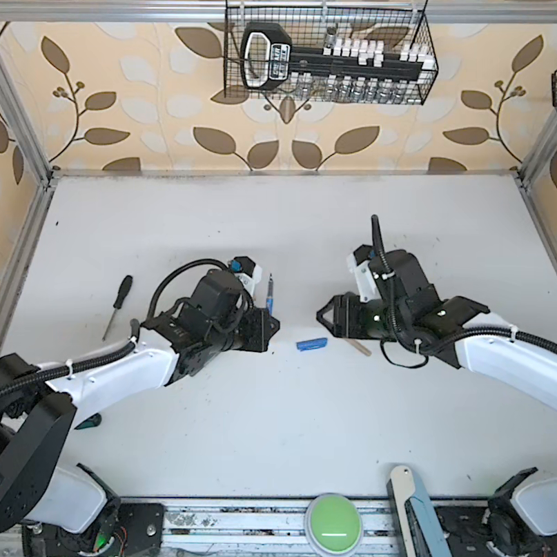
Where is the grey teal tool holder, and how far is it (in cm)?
(421, 541), 71.9 cm
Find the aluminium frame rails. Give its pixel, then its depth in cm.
(277, 538), 75.2 cm
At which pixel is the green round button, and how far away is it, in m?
(334, 527), 0.736 m
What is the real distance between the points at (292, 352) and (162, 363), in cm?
38.3
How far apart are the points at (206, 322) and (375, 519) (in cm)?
40.8
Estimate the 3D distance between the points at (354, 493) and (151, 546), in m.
0.31
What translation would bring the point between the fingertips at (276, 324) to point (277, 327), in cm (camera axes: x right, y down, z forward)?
0.1, 0.3, -1.4
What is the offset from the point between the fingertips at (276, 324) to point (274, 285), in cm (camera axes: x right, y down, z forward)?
-0.4, -6.6, 0.1
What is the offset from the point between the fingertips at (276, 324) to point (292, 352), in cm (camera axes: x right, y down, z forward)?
3.2, 6.5, 6.4
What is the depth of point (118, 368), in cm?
54.5
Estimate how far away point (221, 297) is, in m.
0.69
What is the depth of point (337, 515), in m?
0.77
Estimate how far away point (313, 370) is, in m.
0.92
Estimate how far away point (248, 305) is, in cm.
76.2
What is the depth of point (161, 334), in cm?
63.1
